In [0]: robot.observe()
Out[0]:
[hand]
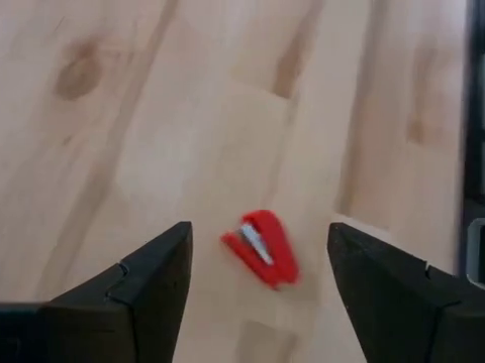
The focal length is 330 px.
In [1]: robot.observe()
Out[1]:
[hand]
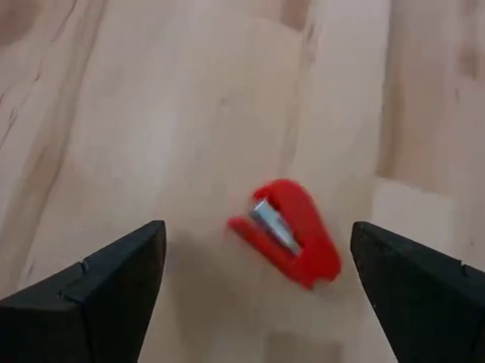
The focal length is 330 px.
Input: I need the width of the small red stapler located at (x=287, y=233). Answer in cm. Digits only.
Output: 2.5
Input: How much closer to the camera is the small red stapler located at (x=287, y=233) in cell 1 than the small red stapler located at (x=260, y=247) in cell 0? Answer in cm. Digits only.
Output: 4.7
